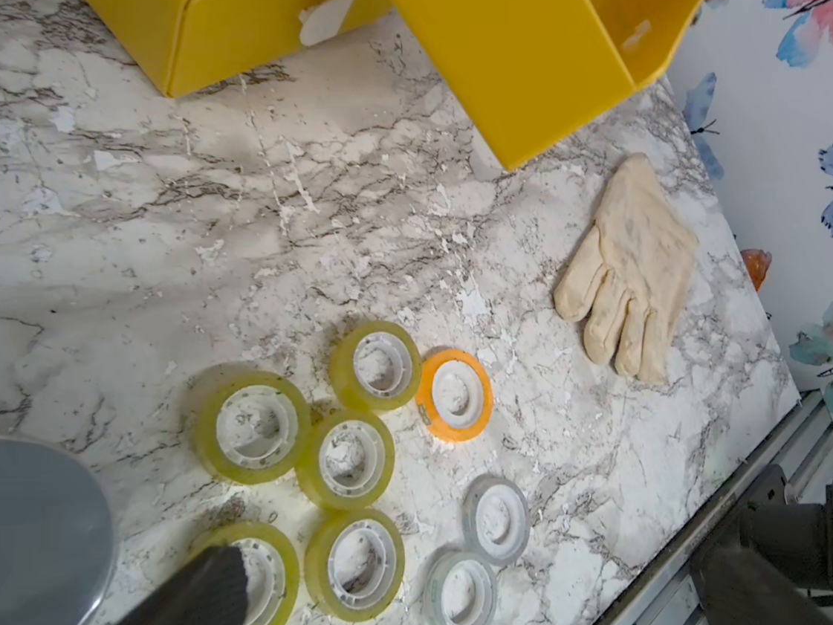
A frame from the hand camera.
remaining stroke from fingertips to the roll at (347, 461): 0.133 metres
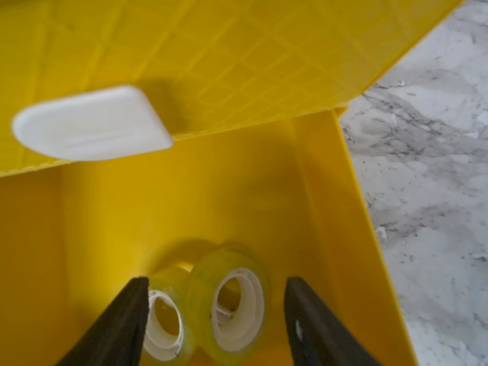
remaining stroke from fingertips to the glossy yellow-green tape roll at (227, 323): 0.017 metres
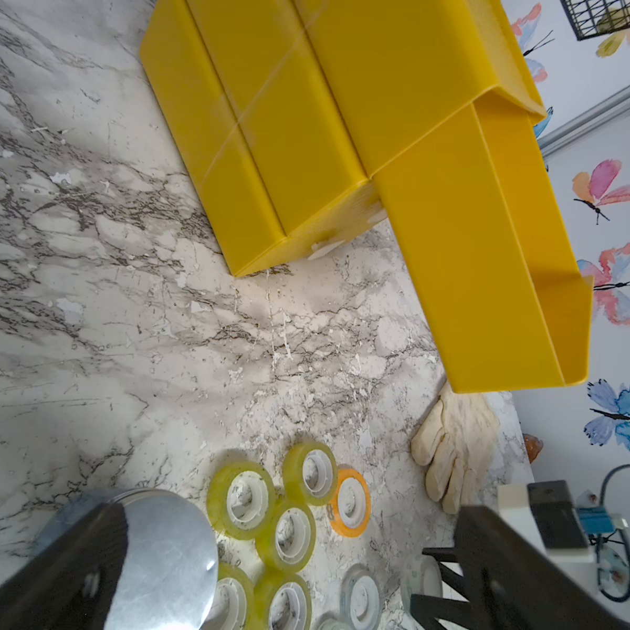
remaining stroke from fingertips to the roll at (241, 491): 0.117 metres
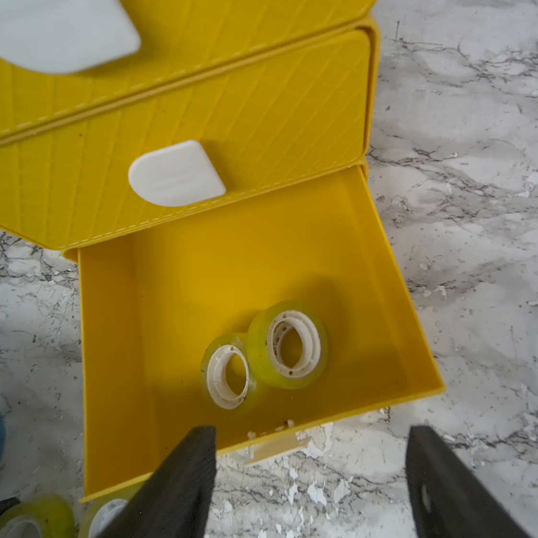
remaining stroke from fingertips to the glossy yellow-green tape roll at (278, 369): 0.075 metres
